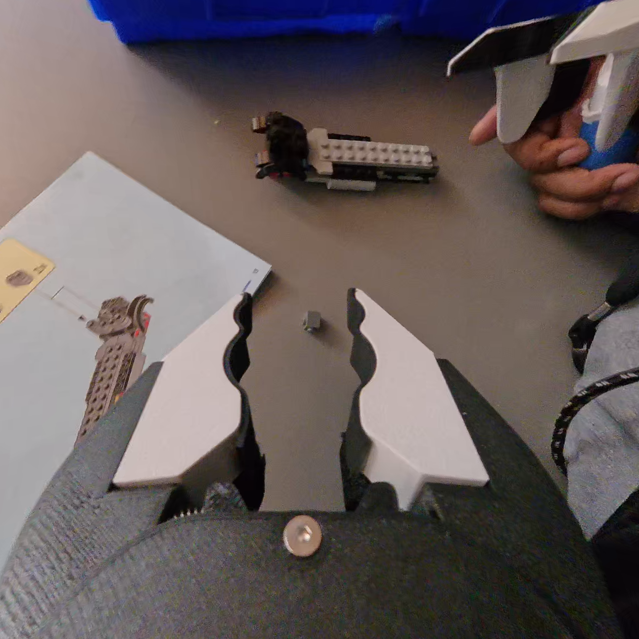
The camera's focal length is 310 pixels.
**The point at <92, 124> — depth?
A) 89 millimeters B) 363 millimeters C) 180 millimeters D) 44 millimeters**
C

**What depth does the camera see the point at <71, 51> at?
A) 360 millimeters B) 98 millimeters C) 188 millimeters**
C

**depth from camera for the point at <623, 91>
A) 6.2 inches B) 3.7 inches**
A

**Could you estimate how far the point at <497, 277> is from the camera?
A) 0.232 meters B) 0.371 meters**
A

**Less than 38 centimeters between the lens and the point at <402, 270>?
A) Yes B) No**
A

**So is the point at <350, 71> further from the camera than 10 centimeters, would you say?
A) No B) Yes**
B

